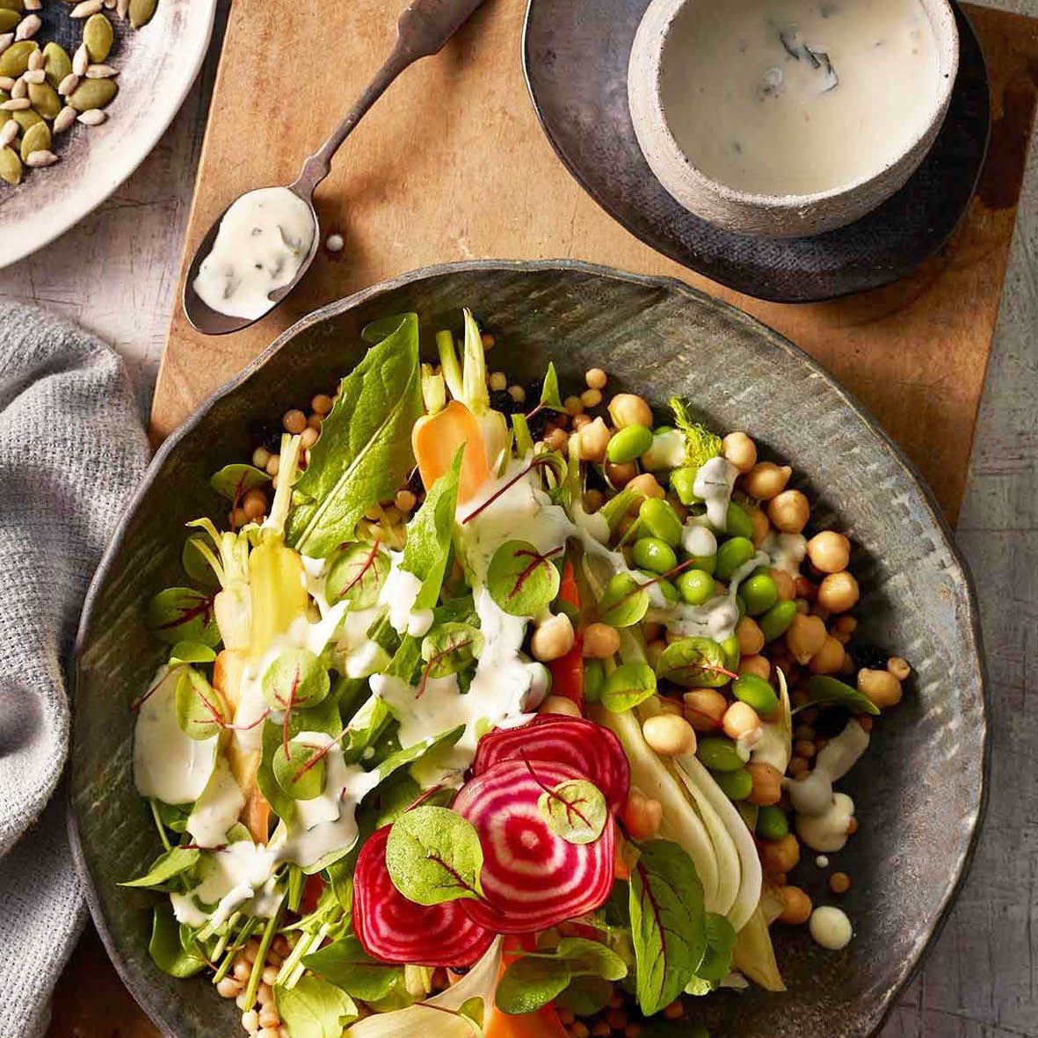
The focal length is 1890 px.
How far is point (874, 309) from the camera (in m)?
0.521
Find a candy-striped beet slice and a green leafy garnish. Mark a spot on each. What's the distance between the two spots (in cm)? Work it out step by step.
Candy-striped beet slice: at (529, 852), depth ~ 44.4 cm
Green leafy garnish: at (359, 445), depth ~ 48.0 cm
Offset in the image plane ~ 10.6 cm
Depth offset = 48.0 - 44.4 = 3.6 cm
Total distance = sqrt(offset in the image plane**2 + depth offset**2) = sqrt(10.6**2 + 3.6**2) = 11.2 cm
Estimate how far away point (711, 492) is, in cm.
48.6
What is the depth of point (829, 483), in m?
0.498
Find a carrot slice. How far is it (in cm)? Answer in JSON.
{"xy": [446, 446], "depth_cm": 47.1}
